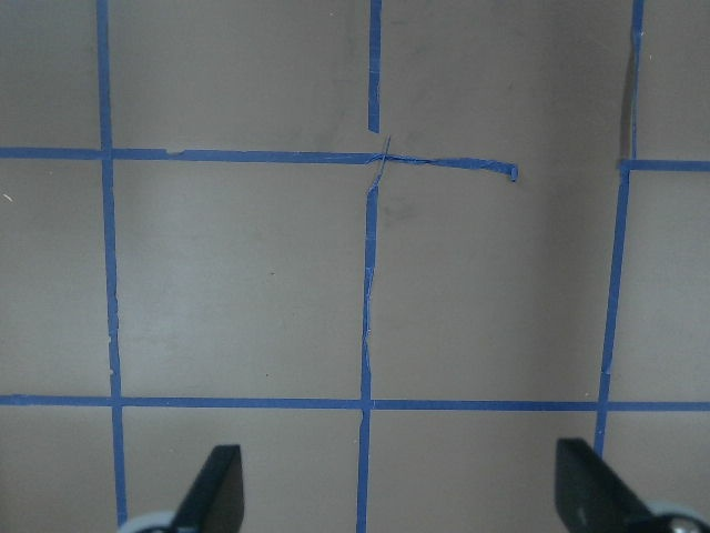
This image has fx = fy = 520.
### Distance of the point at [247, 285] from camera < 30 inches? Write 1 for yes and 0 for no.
1

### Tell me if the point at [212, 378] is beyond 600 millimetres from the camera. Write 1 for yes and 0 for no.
0

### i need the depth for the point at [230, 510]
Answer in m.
Estimated at 0.133 metres.

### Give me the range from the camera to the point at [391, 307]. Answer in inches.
The depth is 19.7 inches.

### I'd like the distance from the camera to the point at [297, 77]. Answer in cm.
About 46.7 centimetres from the camera.

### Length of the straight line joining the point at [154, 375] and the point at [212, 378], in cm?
About 5.6 centimetres apart.

